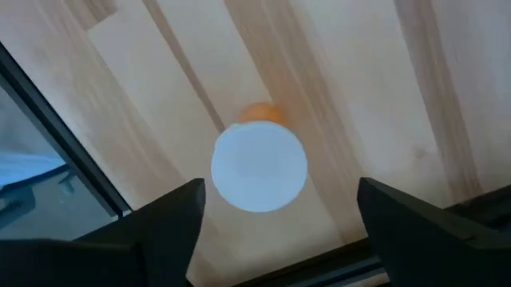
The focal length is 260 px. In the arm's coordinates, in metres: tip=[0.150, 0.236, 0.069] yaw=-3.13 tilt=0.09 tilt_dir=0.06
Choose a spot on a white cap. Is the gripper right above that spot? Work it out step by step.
White cap: at (259, 168)
Going straight down, the gripper lands at: (283, 178)
Gap right in the picture: about -0.011 m
Gap up in the picture: about 0.005 m
Picture right, in the arm's axes = (cos(yaw), sin(yaw)) = (cos(-3.13), sin(-3.13)) = (-1.000, -0.012)
Picture up, in the arm's axes = (-sin(yaw), cos(yaw)) = (0.012, -1.000)
Move = gap right * picture right + gap up * picture up = -0.011 * (-1.000, -0.012) + 0.005 * (0.012, -1.000) = (0.011, -0.005) m
Goal = tip + move = (0.150, 0.236) + (0.011, -0.005) = (0.161, 0.231) m
Distance to move = sqrt(0.011^2 + (-0.005)^2) = 0.012 m
Lined up (within 0.02 m)? 0.012 < 0.02, so yes
